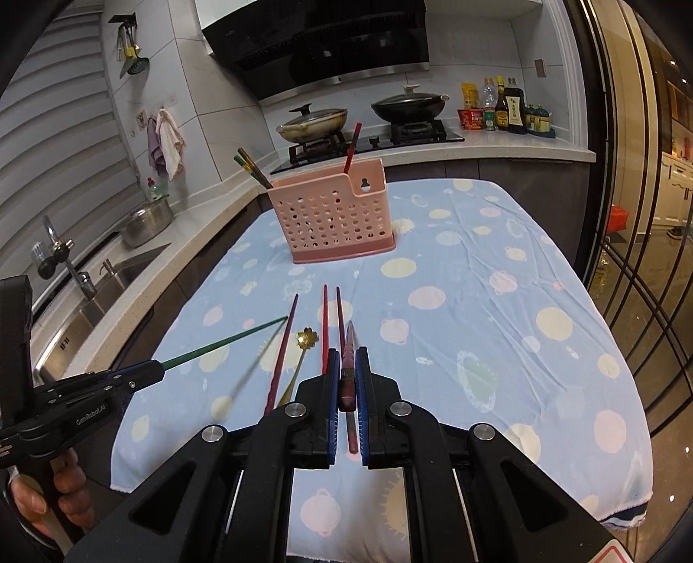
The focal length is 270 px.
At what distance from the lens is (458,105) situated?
3.435 feet

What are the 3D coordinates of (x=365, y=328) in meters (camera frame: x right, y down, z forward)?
(0.020, 0.045, 0.320)

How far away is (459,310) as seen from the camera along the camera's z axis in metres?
0.30

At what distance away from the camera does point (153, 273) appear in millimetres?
497

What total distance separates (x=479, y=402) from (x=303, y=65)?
4.607ft

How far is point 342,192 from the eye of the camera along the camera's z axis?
14.97 inches

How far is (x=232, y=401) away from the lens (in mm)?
274

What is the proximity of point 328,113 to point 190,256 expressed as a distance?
0.79 metres

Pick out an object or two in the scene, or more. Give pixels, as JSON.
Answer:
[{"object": "dark red chopstick", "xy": [349, 347]}]

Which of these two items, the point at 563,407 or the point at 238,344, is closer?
the point at 563,407

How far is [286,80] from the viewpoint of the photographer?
1.00m

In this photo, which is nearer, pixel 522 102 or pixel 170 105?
pixel 170 105

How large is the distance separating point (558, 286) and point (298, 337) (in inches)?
14.05

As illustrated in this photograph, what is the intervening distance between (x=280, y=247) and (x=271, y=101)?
110.3 cm

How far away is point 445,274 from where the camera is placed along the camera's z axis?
362 mm

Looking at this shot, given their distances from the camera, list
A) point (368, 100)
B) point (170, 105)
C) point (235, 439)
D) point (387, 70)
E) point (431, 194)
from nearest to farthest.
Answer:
point (235, 439)
point (431, 194)
point (170, 105)
point (387, 70)
point (368, 100)

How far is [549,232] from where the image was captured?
84.3 cm

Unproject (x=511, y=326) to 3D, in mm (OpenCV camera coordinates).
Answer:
(187, 40, 266)
